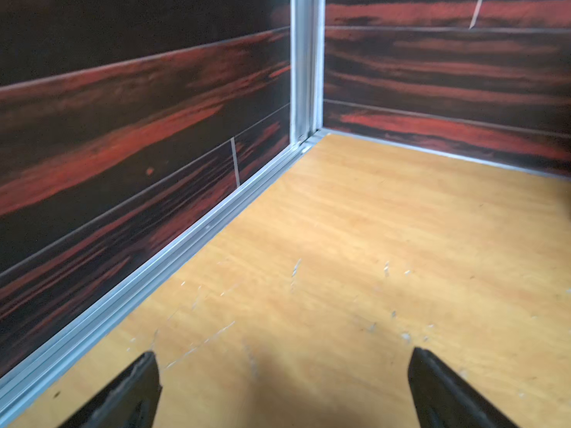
1. How far does the camera sit from the point at <373, 7> in centimeters? Number only.
37.2
2. Is the point at <351, 340> nearer to the point the photo was taken from than the point at <35, 342>? Yes or no?
yes
3. Depth estimate for the point at <470, 291>, please. (Unit: centimeters) Number only.
22.8
4. whether the point at <286, 372> is farther from the viewer than the point at <237, 85>
Yes or no?
no
5. Looking at this photo, what's the depth of the point at <16, 335> in centimeters? Number only.
21.5
